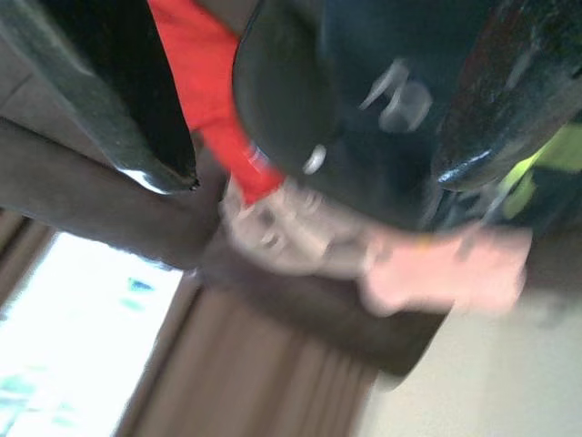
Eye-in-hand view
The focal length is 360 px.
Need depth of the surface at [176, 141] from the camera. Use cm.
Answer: Estimated at 8.7 centimeters.
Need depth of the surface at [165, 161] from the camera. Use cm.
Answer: Estimated at 8.1 centimeters.
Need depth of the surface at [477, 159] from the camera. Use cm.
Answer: Estimated at 8.2 centimeters.
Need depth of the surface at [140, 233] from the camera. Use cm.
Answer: Estimated at 94.5 centimeters.
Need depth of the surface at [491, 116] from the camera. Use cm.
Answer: Estimated at 7.2 centimeters.
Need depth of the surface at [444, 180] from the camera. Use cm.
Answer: Estimated at 9.6 centimeters.
